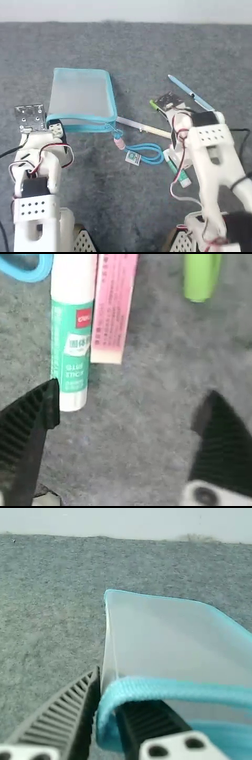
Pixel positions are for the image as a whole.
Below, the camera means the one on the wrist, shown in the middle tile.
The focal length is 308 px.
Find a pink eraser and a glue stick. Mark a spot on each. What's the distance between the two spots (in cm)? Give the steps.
Pink eraser: at (114, 297), depth ≈ 13.9 cm
Glue stick: at (72, 324), depth ≈ 14.1 cm
Difference in the image plane ≈ 2.3 cm
Depth difference = 14.1 − 13.9 = 0.2 cm
Distance = √(difference in the image plane² + depth difference²) = √(2.3² + 0.2²) = 2.3 cm
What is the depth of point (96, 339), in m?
0.147
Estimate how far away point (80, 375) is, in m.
0.155
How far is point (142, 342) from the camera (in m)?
0.163
